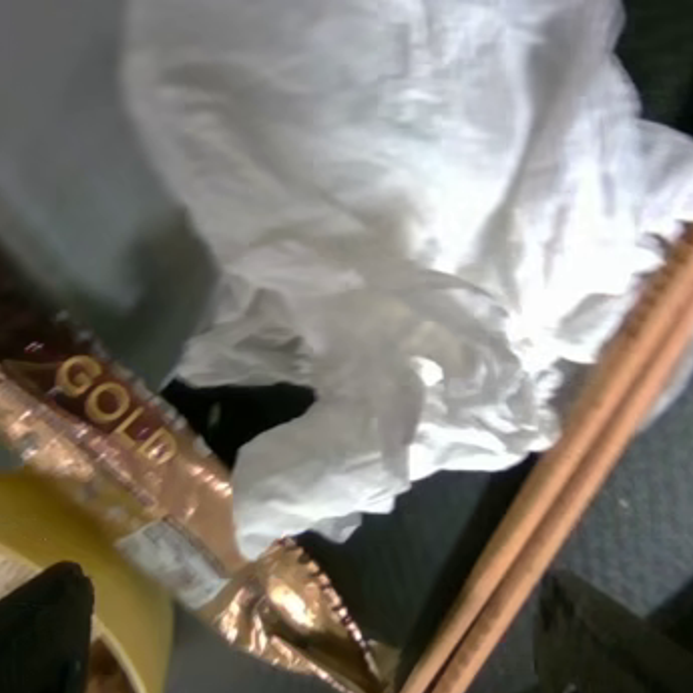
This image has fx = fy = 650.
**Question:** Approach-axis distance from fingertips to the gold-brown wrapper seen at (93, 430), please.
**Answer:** 5.4 cm

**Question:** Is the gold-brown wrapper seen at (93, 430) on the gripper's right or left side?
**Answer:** Left

